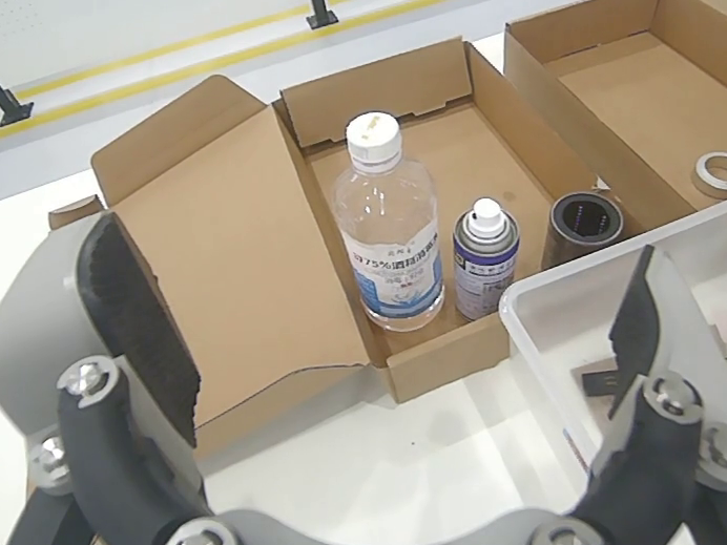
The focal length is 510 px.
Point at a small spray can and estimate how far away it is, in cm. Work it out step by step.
Position in the image: (485, 232)
Opposite edges: (454, 258), (516, 258)
Apparent size = 516 - 454 = 62 px
Physical size ≈ 4.1 cm
Depth = focal length * physical size / apparent size = 510 * 4.1 / 62 = 33.7 cm
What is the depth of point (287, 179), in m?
0.436
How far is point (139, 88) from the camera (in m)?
2.191
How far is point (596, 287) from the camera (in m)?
0.332
